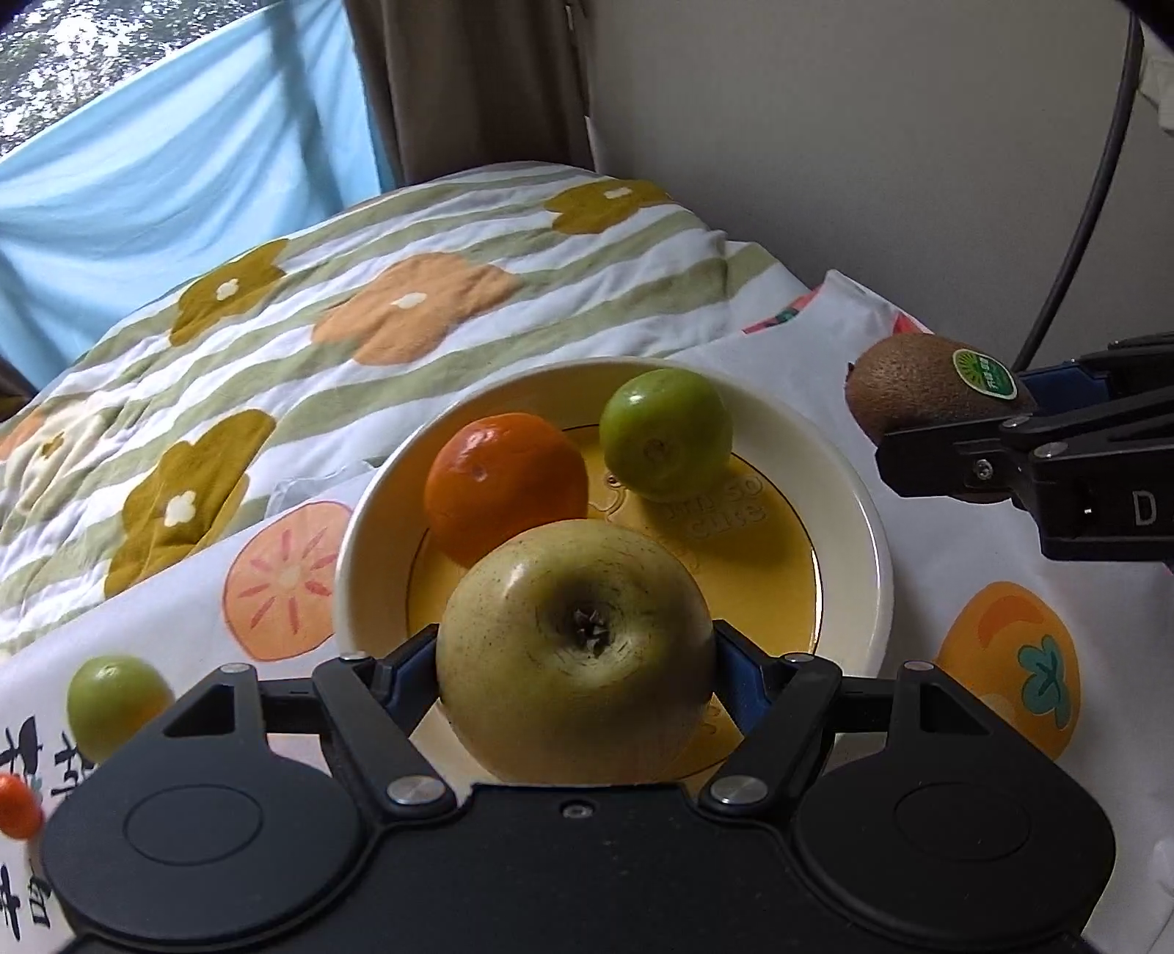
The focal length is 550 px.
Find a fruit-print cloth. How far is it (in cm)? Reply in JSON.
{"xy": [954, 558], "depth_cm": 20.5}
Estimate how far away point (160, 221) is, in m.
0.935
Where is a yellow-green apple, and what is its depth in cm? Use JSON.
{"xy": [577, 654], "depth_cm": 10.8}
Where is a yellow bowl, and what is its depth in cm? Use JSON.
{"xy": [855, 514], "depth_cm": 18.9}
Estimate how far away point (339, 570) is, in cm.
18.6
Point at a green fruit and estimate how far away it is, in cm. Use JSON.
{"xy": [665, 433], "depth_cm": 20.1}
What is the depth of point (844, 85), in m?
0.541
